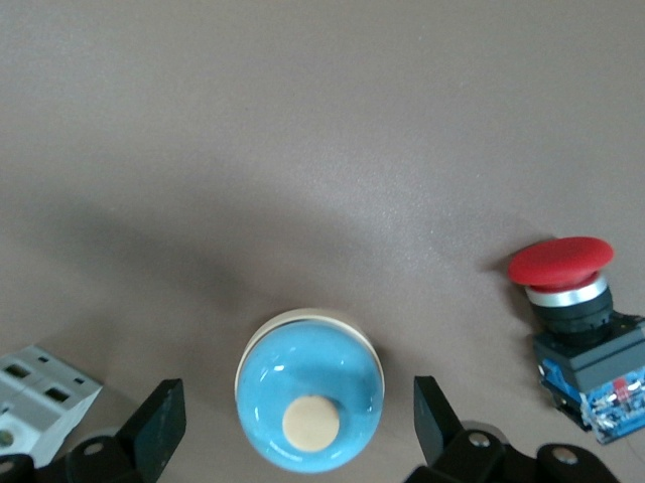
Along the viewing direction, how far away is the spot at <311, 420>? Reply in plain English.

In camera coordinates, the spot at <311, 420> has a depth of 0.133 metres.

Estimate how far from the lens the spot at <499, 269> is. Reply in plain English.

The spot at <499, 269> is at a depth of 0.176 metres.

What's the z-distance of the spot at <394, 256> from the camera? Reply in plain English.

Along the camera's viewing axis, the spot at <394, 256> is 0.174 metres out.

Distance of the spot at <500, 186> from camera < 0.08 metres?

nope

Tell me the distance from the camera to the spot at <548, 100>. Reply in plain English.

The camera sees the spot at <548, 100> at a depth of 0.173 metres.

